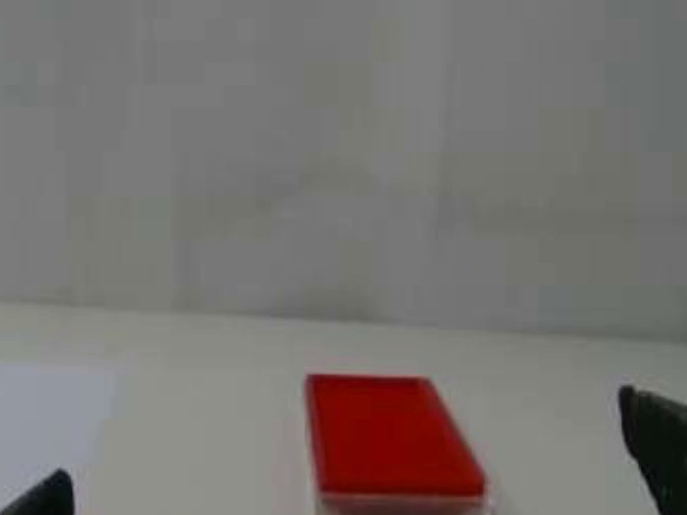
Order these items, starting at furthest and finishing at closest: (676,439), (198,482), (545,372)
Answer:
(545,372)
(198,482)
(676,439)

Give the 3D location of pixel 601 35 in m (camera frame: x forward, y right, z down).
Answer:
(0.596, 0.216, -0.139)

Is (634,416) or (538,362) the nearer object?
(634,416)

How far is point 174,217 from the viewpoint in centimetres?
58.7

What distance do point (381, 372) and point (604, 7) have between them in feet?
0.989

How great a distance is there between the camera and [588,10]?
591 mm

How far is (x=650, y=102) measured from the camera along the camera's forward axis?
1.998 ft

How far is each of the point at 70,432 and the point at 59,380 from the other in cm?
6.4

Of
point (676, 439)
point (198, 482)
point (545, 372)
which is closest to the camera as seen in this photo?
point (676, 439)

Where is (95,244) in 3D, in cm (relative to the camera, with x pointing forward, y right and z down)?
(58.4, -21.8, -0.9)

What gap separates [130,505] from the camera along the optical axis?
0.321 metres

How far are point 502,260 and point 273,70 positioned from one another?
240 mm

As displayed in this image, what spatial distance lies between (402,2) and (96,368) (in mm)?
329

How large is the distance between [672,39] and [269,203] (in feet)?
1.176

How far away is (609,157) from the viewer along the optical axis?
2.015 feet

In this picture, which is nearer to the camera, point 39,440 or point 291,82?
point 39,440

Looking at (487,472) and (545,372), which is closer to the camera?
(487,472)

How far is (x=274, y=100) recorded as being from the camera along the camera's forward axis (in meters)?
0.579

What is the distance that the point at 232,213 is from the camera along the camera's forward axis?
59.1 centimetres

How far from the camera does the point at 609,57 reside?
0.600 meters

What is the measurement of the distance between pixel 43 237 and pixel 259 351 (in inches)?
8.61

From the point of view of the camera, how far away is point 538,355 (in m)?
0.570

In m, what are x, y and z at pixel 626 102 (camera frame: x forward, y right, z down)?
(0.607, 0.243, -0.099)
